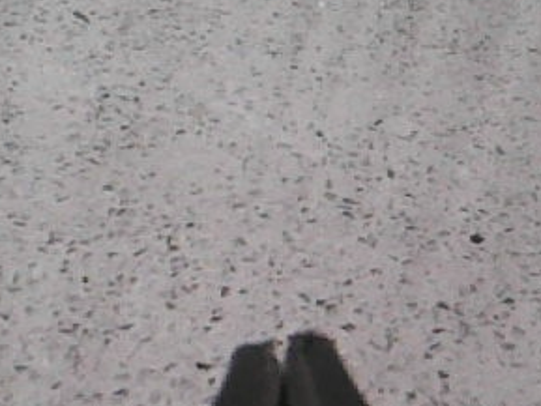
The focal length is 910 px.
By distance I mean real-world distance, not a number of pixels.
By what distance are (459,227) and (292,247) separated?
0.041 m

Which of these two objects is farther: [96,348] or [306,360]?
[96,348]

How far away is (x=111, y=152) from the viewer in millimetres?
215

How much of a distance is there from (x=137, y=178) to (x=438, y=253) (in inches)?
2.75

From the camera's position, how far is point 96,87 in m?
0.234

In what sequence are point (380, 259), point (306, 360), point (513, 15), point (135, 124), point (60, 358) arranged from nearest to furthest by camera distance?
point (306, 360)
point (60, 358)
point (380, 259)
point (135, 124)
point (513, 15)

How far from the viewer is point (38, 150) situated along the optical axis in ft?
0.695

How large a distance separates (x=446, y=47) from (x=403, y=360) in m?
0.126

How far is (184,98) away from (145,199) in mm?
41

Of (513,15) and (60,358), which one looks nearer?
(60,358)

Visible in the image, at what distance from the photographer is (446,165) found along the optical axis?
0.228 m

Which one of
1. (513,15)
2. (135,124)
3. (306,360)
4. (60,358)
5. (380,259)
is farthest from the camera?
(513,15)

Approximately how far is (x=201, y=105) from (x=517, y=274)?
89 millimetres

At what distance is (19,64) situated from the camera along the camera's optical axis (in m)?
0.237

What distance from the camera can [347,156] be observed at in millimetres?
226

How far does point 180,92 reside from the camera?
0.778 ft

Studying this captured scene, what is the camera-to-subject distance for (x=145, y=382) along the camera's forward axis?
0.166m

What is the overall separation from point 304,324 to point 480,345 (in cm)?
3.5

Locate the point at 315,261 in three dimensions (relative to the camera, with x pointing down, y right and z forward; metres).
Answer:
(0.012, 0.010, 0.196)

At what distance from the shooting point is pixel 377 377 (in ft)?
0.571

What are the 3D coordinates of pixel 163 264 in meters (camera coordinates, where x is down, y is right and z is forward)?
(0.013, -0.022, 0.189)

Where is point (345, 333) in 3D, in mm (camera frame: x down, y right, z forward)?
(26, 15, 181)

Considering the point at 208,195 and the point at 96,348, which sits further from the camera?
the point at 208,195
